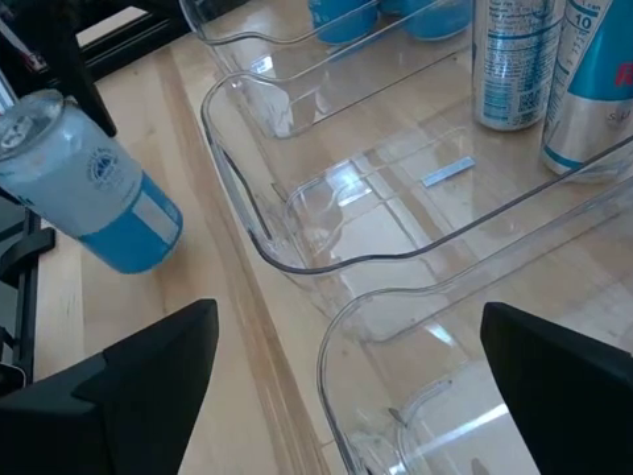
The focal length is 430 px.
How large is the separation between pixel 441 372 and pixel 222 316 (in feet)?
0.490

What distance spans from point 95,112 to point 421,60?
0.285 metres

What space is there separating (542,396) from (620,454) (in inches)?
0.71

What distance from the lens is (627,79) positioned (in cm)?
21.0

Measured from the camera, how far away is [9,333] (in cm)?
34.9

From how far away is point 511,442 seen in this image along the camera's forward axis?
206 millimetres

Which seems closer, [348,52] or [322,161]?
[322,161]

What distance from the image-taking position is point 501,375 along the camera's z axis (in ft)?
0.320

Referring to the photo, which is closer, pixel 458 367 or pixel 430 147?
pixel 458 367

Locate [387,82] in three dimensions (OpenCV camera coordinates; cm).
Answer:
(6.5, -14.2, 39.1)

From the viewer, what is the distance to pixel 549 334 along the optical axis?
0.084 meters

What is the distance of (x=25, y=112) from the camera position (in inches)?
9.63

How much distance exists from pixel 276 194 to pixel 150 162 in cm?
15.8

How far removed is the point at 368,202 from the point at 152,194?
153 millimetres

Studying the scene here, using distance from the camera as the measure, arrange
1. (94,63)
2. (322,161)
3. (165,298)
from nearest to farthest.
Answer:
(165,298)
(322,161)
(94,63)

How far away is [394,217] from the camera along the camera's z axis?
303mm

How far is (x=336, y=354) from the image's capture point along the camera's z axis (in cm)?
25.6

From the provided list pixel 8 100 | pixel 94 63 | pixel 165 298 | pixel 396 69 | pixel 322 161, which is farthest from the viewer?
pixel 94 63

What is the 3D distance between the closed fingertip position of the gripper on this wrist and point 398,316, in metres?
0.159

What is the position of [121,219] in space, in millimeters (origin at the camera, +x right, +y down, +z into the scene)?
(-125, -11, 272)

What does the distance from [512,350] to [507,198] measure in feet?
0.706

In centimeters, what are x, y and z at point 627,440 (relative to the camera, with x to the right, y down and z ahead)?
(4.7, 3.1, 6.4)

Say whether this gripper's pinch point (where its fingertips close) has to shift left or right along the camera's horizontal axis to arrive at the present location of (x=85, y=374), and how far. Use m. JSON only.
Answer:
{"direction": "left", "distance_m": 0.046}

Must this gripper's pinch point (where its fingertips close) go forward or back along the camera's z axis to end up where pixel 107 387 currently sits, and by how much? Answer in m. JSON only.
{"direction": "back", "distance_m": 0.048}

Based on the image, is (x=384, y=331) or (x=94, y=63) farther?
(x=94, y=63)

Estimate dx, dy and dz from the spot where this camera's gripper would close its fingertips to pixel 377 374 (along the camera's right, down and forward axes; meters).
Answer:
(0.025, 0.059, 0.134)

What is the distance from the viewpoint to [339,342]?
10.24 inches
